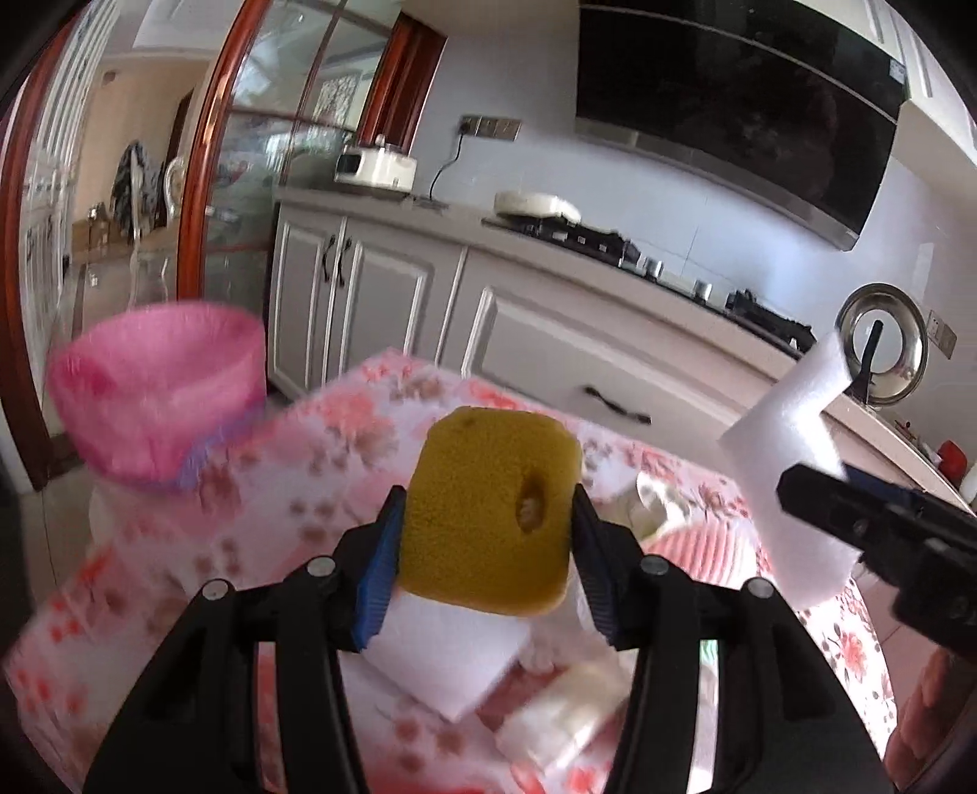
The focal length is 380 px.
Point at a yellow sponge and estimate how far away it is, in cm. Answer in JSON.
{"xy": [490, 495], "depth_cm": 11.2}
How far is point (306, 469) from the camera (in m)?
0.294
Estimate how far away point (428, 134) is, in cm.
123.0
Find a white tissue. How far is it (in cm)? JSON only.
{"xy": [785, 431], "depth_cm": 10.5}
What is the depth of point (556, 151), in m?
1.030
